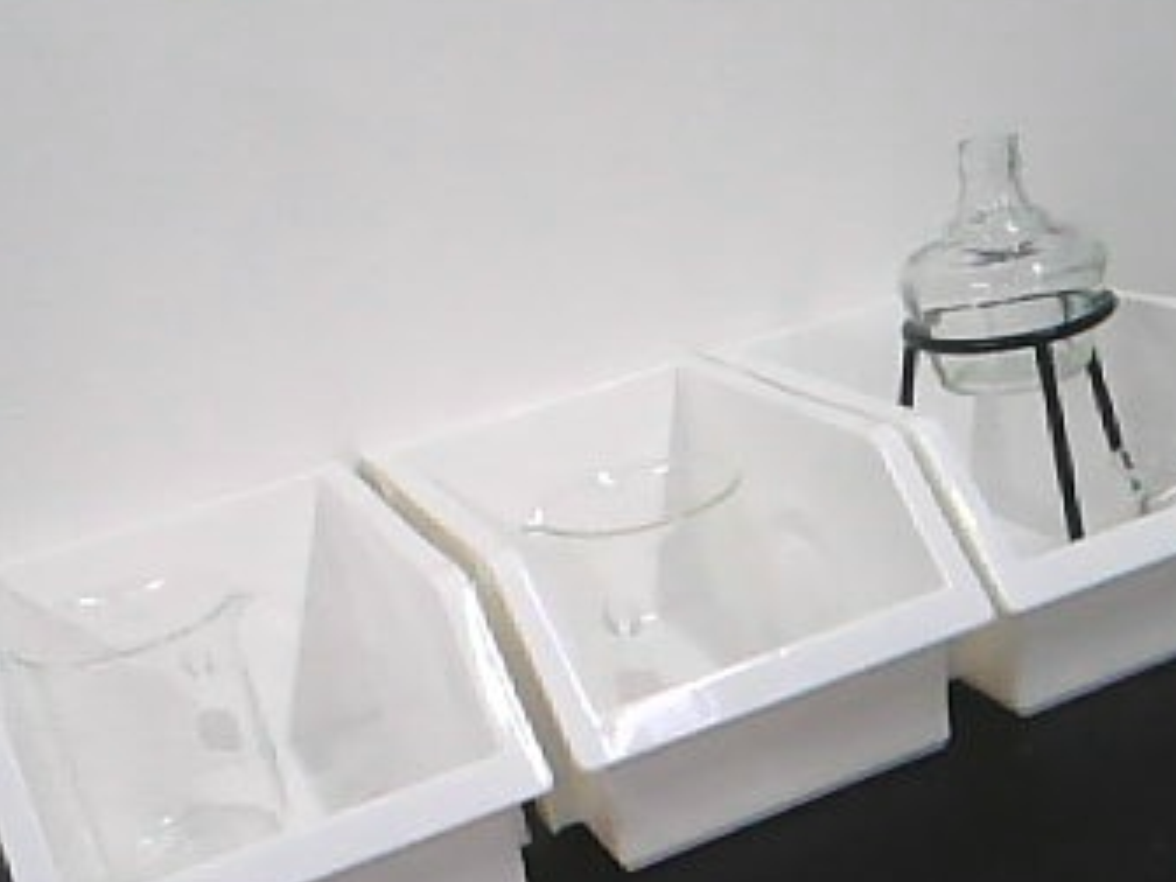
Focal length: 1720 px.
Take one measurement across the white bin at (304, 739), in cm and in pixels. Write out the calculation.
True size ≈ 14.9 cm
Edge pixels: (2, 837), (506, 675)
Size in the image = √((506 - 2)² + (837 - 675)²) = 529 px
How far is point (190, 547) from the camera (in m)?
0.673
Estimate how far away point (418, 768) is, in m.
0.583
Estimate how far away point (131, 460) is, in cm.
67.4
